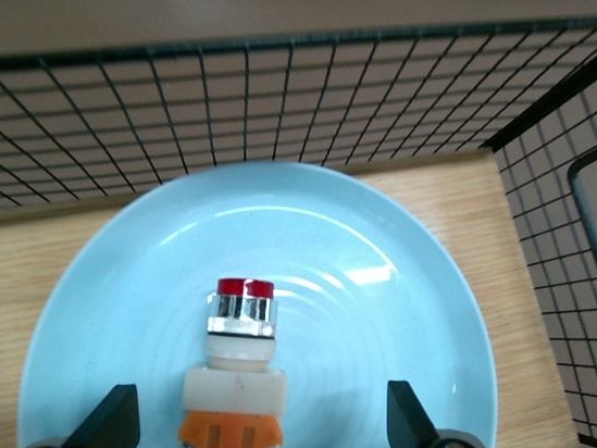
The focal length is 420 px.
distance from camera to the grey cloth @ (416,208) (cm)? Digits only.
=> No grey cloth in view.
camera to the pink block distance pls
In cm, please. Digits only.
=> Not in this picture.
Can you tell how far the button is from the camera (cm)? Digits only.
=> 17.4
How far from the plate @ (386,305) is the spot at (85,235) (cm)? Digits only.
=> 16.7
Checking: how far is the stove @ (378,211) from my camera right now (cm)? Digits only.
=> Not found.
